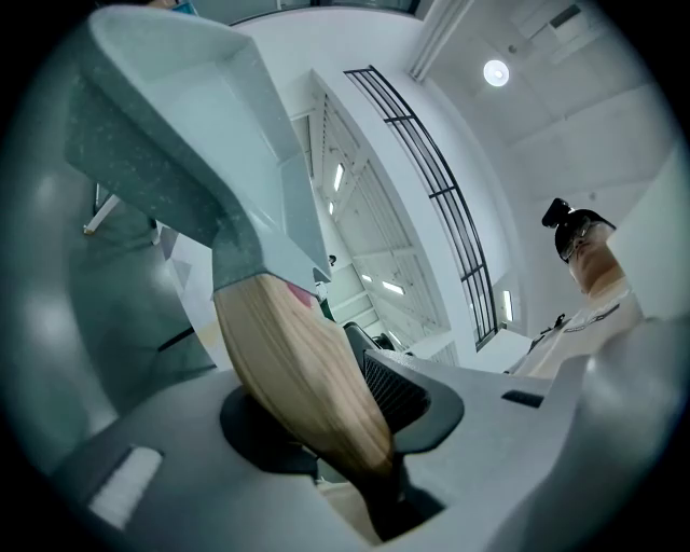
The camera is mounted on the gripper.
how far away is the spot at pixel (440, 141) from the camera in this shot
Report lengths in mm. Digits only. 2388
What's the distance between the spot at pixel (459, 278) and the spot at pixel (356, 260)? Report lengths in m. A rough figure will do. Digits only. 5.08
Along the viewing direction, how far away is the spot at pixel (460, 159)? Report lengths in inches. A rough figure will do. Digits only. 97
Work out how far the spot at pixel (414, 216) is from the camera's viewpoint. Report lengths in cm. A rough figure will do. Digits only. 217
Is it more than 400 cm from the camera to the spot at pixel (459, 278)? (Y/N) N.
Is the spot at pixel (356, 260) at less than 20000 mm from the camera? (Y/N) Y.
